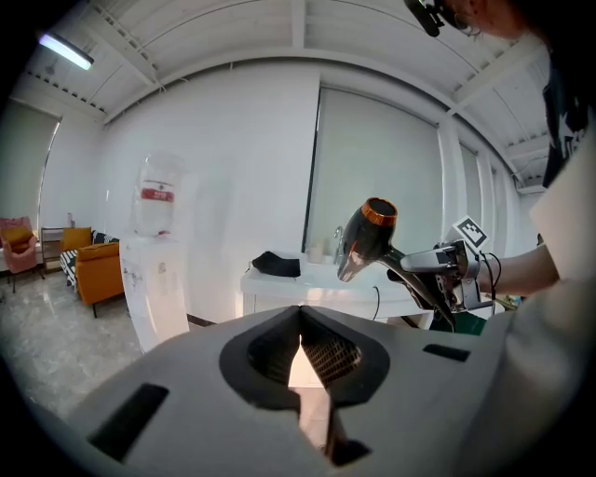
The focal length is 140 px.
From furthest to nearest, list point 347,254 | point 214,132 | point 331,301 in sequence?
point 214,132
point 331,301
point 347,254

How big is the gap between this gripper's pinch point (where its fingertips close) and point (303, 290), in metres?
0.404

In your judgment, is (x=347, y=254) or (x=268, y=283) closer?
(x=347, y=254)

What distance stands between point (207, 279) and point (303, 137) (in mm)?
1329

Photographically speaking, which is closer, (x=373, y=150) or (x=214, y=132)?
(x=214, y=132)

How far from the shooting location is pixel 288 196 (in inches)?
37.49

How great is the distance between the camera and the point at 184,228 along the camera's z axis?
3.108ft

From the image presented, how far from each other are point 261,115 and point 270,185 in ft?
2.174

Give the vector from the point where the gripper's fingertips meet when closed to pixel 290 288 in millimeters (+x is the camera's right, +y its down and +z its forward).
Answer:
(-42, 131, 383)

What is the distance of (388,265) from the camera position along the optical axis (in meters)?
0.217

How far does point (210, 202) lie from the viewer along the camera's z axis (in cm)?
94.6

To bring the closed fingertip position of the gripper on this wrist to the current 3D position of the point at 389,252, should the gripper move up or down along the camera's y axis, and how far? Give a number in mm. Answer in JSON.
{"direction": "up", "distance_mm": 27}

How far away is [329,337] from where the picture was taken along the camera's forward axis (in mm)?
68

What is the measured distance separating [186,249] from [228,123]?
1116mm

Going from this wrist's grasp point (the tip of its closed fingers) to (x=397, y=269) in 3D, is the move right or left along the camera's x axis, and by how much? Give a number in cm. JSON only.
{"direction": "right", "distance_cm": 15.3}

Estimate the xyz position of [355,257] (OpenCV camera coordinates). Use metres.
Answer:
(0.105, 0.037, 0.253)

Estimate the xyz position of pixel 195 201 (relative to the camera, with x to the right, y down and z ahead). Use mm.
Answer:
(-823, -285, 943)

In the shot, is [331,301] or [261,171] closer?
[331,301]

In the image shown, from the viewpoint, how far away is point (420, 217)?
1.144m

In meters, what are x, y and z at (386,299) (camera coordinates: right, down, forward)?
(0.373, 0.264, 0.515)

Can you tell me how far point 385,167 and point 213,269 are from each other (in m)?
1.722

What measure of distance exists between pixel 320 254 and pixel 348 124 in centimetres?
127.7

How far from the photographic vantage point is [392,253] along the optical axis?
8.53 inches

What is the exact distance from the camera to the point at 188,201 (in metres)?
0.941

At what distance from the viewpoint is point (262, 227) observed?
0.956m

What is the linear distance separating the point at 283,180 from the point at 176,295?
103.8 cm

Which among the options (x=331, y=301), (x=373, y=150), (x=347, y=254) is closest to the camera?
(x=347, y=254)
